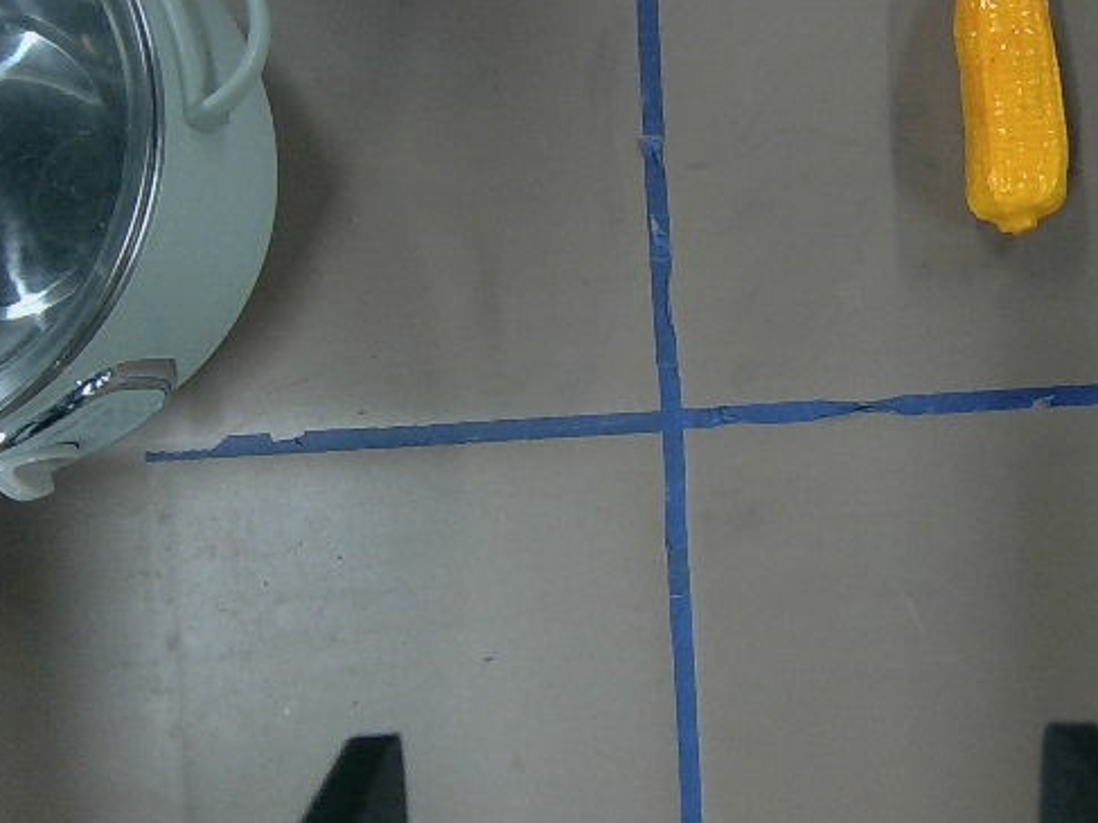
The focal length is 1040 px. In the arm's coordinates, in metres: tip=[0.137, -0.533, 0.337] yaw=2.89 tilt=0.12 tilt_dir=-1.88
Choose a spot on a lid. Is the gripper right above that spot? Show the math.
Lid: at (34, 93)
Spot straight below the gripper: (662, 516)
Gap right in the image ~ -0.243 m
Gap up in the image ~ 0.177 m
Image right, in the arm's axes = (cos(yaw), sin(yaw)) = (cos(2.89), sin(2.89)) = (-0.969, 0.249)
Image up, in the arm's axes = (-sin(yaw), cos(yaw)) = (-0.249, -0.969)
Move = gap right * image right + gap up * image up = -0.243 * (-0.969, 0.249) + 0.177 * (-0.249, -0.969) = (0.191, -0.232) m
Target = tip + move = (0.137, -0.533) + (0.191, -0.232) = (0.328, -0.765) m
Length of the move = sqrt(0.191**2 + (-0.232)**2) = 0.301 m
Lined up (within 0.02 m)? 0.301 >= 0.02, so no
